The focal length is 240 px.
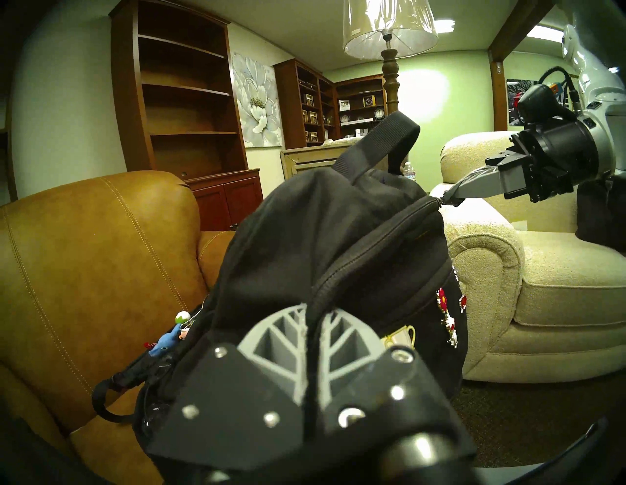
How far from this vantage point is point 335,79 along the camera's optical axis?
4228 mm

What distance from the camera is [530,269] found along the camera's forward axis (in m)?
0.609

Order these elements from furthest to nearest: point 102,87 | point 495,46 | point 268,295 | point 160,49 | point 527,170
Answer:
point 495,46 > point 160,49 > point 102,87 > point 527,170 > point 268,295

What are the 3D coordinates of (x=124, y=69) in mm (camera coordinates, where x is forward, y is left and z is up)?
(1131, 1128, 1035)

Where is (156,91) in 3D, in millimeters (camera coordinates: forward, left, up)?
(1374, 1030, 992)

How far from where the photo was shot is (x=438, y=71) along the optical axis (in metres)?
3.584

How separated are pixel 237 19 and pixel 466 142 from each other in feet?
8.720

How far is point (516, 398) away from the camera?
66.2 centimetres

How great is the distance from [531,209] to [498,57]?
13.044ft

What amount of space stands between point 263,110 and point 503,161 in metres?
2.942

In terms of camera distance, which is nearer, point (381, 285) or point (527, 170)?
point (381, 285)

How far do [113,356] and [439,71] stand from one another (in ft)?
16.953

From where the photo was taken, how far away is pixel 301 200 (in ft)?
0.436

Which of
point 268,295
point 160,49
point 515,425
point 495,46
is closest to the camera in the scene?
point 268,295

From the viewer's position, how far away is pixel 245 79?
7.754 feet

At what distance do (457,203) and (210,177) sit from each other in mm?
1628

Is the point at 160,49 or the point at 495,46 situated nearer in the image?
the point at 160,49

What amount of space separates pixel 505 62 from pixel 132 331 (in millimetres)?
5672

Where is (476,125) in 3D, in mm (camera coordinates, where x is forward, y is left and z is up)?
(3669, -2839, 1996)

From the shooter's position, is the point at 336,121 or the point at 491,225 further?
the point at 336,121

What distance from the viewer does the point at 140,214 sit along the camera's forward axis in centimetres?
57.3

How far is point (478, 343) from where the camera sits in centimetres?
68.7

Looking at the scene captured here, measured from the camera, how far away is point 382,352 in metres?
0.075
